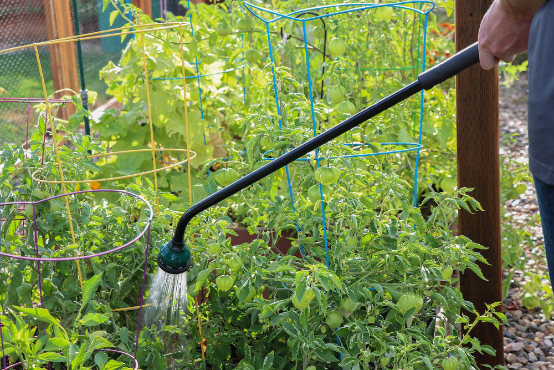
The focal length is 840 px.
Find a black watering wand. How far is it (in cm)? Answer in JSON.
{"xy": [423, 82], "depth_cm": 146.6}
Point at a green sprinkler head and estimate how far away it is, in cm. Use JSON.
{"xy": [174, 258], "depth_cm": 158.4}
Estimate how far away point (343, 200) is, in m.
1.67
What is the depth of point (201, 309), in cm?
182.7
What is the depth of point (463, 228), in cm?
193.1
